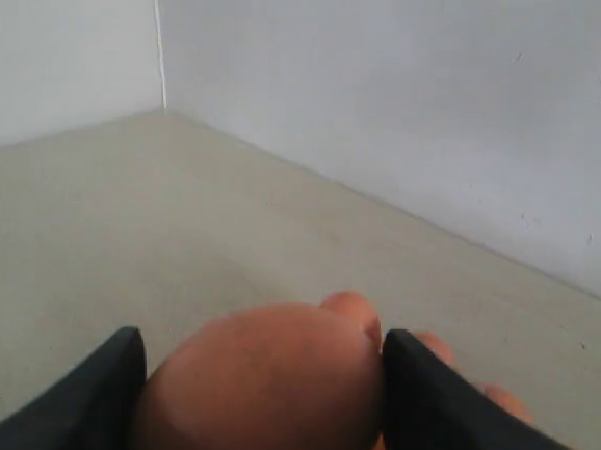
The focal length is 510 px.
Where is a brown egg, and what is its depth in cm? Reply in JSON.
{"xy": [262, 407], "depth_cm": 8.5}
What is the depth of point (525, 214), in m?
0.445
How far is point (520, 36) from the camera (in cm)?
39.8
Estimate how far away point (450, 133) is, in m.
0.470
